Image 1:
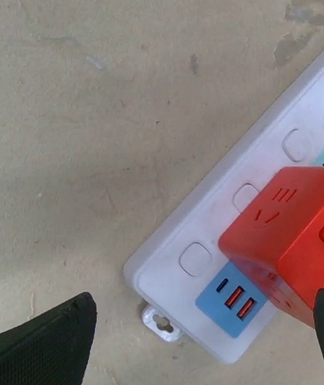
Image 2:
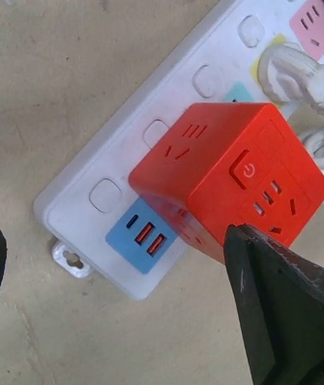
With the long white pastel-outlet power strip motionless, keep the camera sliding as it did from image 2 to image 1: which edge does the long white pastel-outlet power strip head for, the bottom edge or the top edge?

the bottom edge

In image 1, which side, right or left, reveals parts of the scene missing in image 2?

left

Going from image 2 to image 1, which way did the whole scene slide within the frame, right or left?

right

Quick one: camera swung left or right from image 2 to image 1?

left

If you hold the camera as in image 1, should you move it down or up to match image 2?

down

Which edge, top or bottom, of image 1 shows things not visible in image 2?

top

